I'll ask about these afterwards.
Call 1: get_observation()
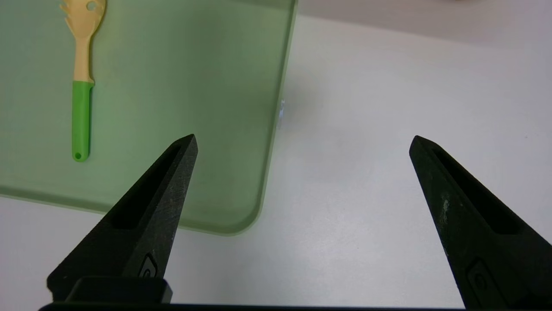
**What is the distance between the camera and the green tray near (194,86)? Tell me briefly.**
Roughly 27.6 centimetres.

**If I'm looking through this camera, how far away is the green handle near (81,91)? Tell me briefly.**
26.3 centimetres or so.

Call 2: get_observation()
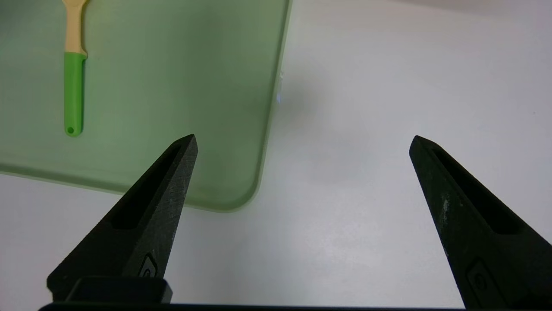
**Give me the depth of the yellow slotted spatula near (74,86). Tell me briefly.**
Looks like 25.6 centimetres.

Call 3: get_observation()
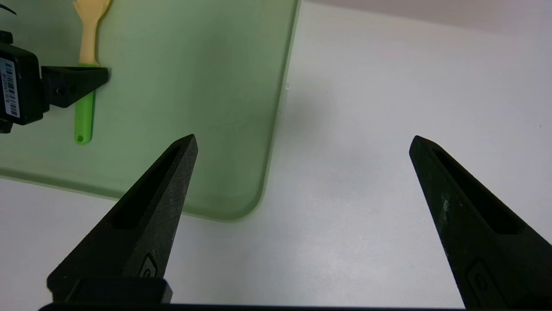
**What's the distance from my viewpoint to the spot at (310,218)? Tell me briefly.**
Somewhere near 27.1 centimetres.

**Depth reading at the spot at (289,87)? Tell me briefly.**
Roughly 27.4 centimetres.

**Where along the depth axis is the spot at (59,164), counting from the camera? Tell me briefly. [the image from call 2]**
Around 27.1 centimetres.

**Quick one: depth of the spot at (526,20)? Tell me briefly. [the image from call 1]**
The spot at (526,20) sits about 27.7 centimetres away.

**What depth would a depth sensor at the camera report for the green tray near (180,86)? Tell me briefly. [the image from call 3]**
It's about 27.5 centimetres away.

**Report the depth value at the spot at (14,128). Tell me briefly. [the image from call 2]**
Looks like 26.9 centimetres.

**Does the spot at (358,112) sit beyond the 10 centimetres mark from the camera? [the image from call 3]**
Yes.

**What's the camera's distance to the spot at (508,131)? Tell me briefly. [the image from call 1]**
27.9 centimetres.

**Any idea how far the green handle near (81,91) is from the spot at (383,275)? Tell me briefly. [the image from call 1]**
About 34.5 centimetres, straight-line.

